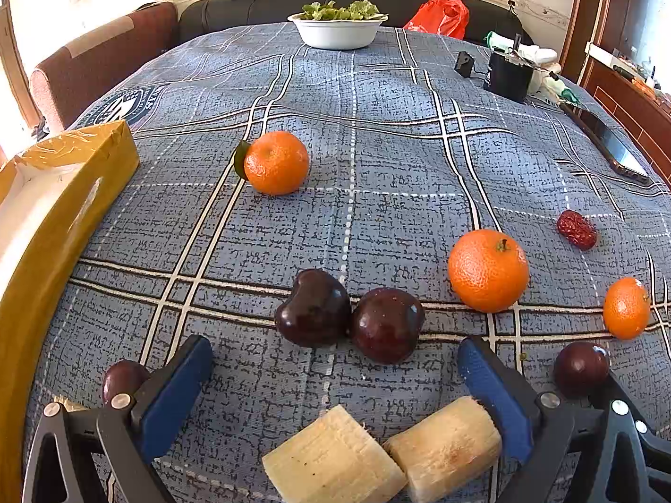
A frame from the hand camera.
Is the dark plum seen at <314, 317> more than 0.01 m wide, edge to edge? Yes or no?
Yes.
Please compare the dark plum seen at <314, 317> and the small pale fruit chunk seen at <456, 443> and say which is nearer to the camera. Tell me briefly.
Pretty sure it's the small pale fruit chunk.
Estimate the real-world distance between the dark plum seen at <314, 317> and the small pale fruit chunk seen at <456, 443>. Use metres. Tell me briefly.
~0.064 m
